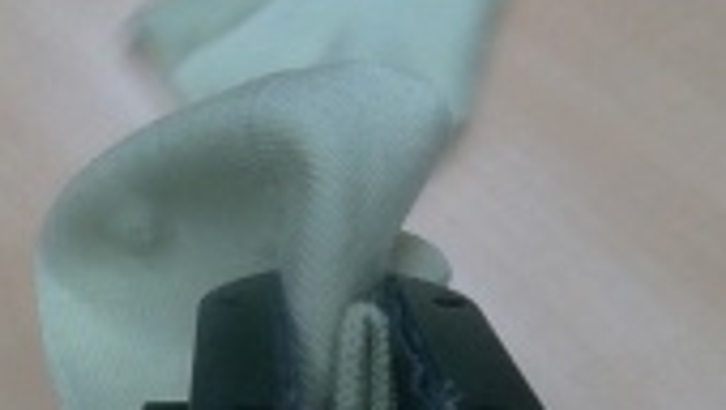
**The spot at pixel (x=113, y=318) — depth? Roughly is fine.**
13cm, roughly.

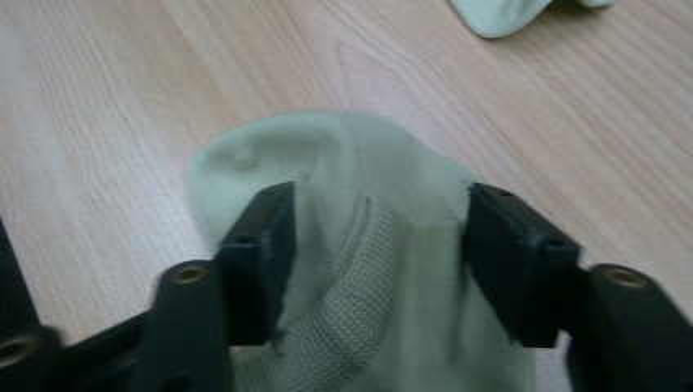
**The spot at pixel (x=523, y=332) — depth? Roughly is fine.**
7cm, roughly.

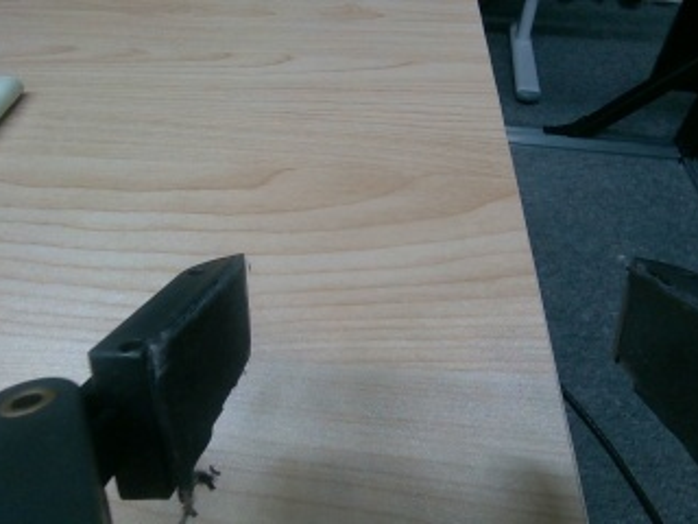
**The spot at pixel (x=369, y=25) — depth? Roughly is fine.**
29cm, roughly.

